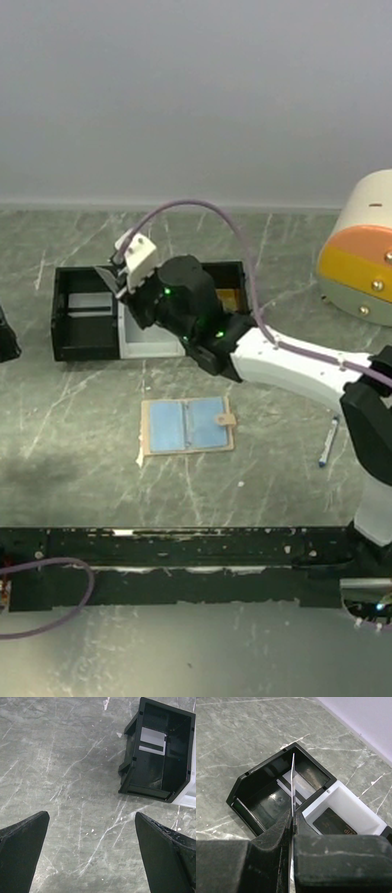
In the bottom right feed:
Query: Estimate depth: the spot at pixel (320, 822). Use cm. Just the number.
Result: 34.5
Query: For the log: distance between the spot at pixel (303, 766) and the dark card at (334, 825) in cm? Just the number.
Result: 14.5
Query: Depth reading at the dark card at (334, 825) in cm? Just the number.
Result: 34.5
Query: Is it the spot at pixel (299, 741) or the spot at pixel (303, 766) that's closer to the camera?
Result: spot at pixel (303, 766)
